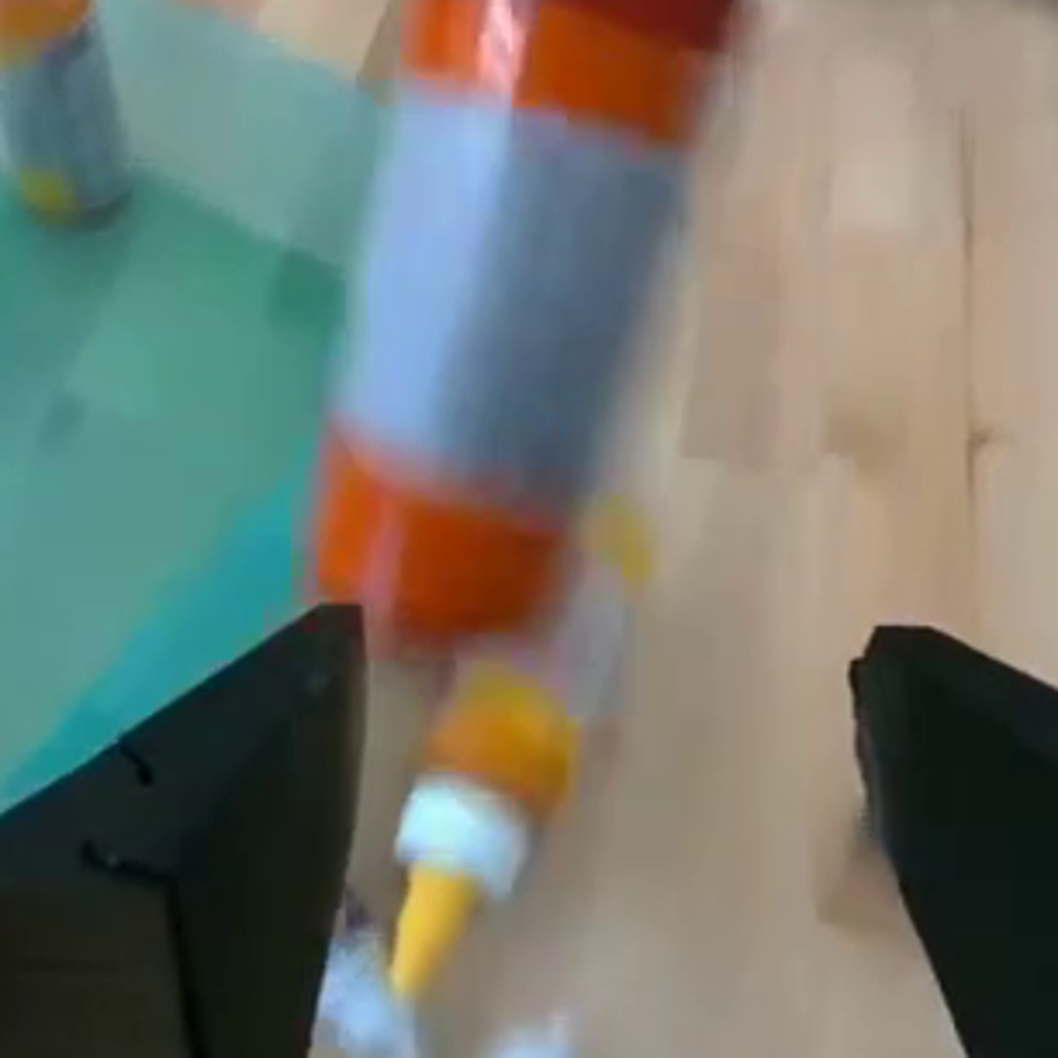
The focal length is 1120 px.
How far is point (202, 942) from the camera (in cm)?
6.3
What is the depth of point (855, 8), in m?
0.462
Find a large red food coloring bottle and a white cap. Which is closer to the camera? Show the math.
Large red food coloring bottle: pixel (568, 8), depth ≈ 10.5 cm
White cap: pixel (461, 831), depth ≈ 23.2 cm
Depths: 10.5 < 23.2
Closer to the camera: large red food coloring bottle
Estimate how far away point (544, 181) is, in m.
0.110
